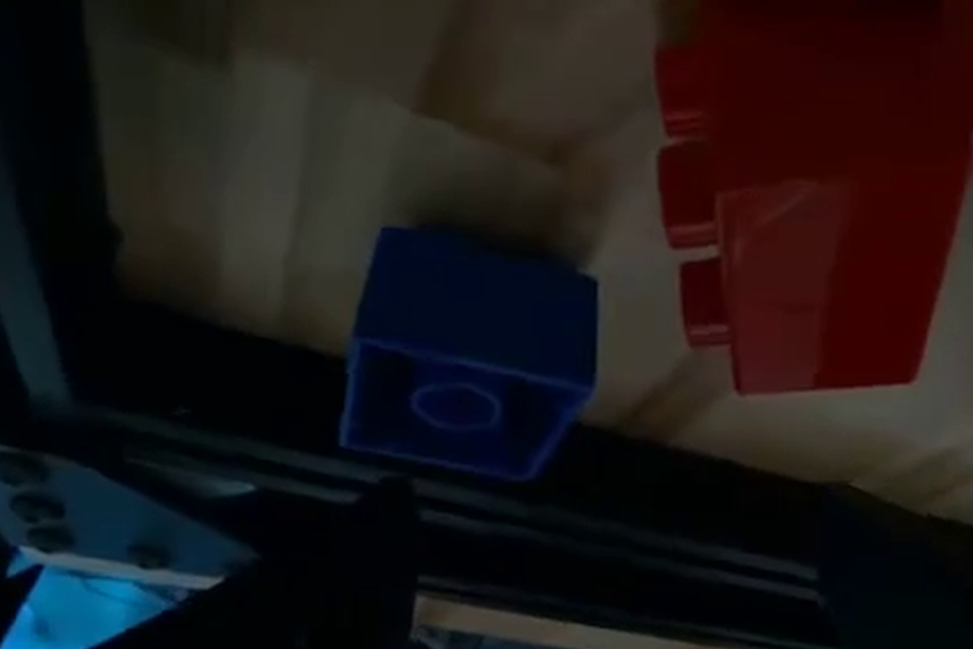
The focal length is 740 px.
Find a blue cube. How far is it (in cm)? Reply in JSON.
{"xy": [468, 347], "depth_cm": 9.5}
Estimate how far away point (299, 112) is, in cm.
9.0
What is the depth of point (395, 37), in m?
0.08
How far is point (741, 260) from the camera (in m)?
0.07
